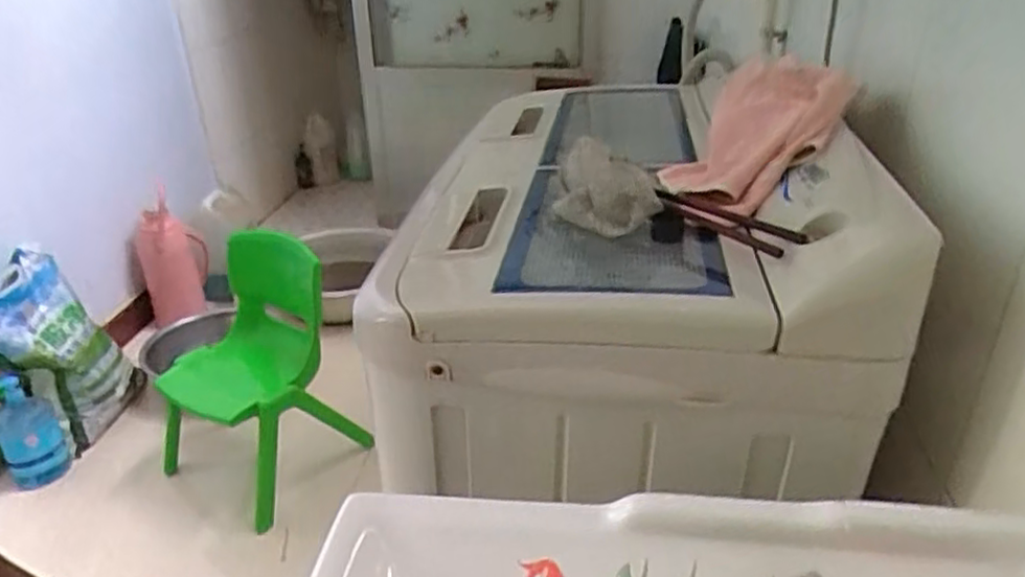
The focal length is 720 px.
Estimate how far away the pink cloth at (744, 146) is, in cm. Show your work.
Endpoints: (830, 67), (724, 208)
Physical size ~ 17.4 cm
Apparent size = sqrt((830 - 724)**2 + (208 - 67)**2) = 176 px
Depth = focal length * physical size / apparent size = 720 * 17.4 / 176 = 71.2 cm
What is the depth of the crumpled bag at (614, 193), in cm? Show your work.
Endpoints: (567, 149), (661, 210)
Physical size ~ 10.1 cm
Apparent size = sqrt((661 - 567)**2 + (210 - 149)**2) = 112 px
Depth = focal length * physical size / apparent size = 720 * 10.1 / 112 = 64.9 cm
